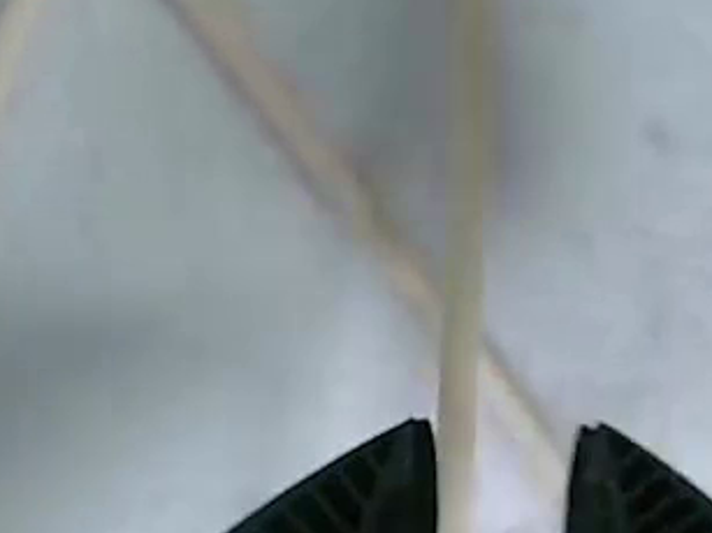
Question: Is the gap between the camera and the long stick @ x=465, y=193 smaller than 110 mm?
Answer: no

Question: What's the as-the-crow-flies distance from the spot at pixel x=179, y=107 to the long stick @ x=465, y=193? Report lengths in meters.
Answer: 0.046 m

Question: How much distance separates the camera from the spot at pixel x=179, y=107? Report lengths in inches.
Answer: 6.7 in

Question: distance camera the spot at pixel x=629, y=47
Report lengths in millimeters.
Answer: 174 mm

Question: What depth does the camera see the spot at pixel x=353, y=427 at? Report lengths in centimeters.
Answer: 17.0 cm

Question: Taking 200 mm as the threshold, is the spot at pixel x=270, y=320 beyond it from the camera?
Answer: no

